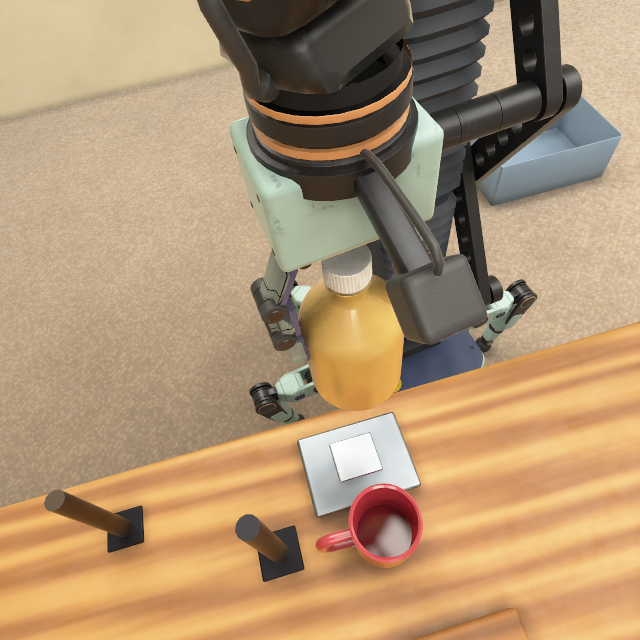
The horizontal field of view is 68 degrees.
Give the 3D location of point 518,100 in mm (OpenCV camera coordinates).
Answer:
(223, -247, 530)

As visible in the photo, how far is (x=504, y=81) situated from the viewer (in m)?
2.165

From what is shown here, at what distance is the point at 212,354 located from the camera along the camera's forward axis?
1.514 m

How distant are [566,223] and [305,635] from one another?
64.49 inches

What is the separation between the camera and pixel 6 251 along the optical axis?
1868 millimetres

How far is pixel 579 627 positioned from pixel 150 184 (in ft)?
6.673

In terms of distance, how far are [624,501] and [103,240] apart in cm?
185.9

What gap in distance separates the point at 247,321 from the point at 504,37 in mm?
2005

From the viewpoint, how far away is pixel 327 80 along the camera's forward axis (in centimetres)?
14.6

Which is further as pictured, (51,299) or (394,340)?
(51,299)

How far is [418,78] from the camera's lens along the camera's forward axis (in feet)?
1.820

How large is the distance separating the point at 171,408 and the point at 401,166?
4.495ft

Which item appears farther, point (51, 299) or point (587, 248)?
point (51, 299)

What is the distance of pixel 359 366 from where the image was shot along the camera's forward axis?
0.957 feet

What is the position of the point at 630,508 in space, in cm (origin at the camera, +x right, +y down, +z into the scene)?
(31.8, 19.3, 48.3)

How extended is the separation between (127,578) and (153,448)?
91.6 cm

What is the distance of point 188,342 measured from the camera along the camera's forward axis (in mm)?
1548

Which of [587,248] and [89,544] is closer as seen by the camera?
[89,544]

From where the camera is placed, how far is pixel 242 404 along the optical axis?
1409 millimetres

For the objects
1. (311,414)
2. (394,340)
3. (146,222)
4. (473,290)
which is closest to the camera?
(473,290)

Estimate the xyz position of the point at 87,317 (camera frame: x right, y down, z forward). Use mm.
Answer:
(-812, -9, 1646)

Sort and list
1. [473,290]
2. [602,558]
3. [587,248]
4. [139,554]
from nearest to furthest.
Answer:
[473,290]
[602,558]
[139,554]
[587,248]

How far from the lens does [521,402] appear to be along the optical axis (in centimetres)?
55.6
